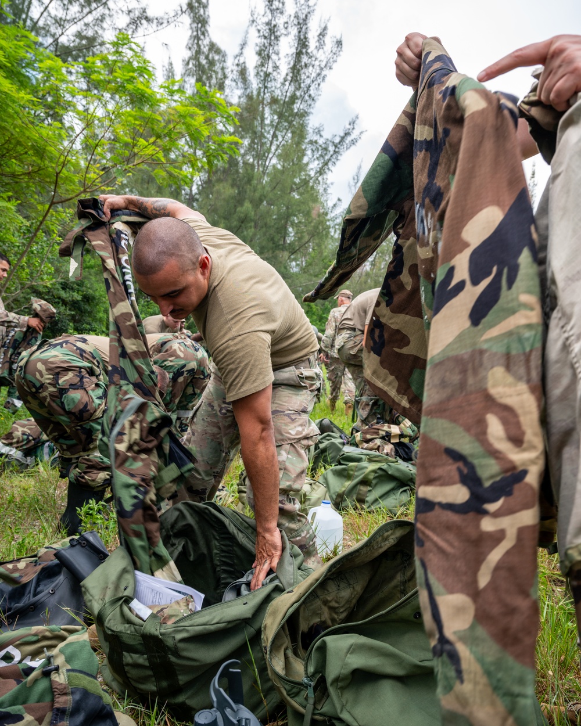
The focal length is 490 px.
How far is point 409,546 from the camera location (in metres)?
1.83

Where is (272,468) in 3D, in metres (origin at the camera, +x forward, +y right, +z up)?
(2.23, -0.08, -0.48)

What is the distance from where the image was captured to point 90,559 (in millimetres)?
2201

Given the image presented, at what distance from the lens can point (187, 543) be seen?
231 cm

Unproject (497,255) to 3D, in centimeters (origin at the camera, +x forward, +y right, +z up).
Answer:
(82, 35, 18)

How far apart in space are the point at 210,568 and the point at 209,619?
71cm

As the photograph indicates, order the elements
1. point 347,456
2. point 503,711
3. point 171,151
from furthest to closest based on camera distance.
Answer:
point 171,151
point 347,456
point 503,711

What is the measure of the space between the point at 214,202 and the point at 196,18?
577cm

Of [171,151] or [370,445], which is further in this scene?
[171,151]

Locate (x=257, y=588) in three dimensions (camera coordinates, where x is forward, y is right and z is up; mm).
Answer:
(1895, -130, -876)

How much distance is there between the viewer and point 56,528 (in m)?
3.18

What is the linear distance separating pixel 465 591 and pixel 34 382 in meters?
3.10

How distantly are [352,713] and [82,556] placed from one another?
4.54ft

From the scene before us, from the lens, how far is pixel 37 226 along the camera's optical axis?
18.7ft

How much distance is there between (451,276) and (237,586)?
5.47 feet

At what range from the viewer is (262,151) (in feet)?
53.7

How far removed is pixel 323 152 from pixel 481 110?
59.4ft

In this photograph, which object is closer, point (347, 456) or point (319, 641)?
point (319, 641)

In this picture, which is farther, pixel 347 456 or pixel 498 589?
pixel 347 456

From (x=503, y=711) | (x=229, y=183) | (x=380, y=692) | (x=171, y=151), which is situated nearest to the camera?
(x=503, y=711)

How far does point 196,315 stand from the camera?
8.27 feet

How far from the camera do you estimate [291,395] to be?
2.75m

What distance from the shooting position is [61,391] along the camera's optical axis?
316 centimetres
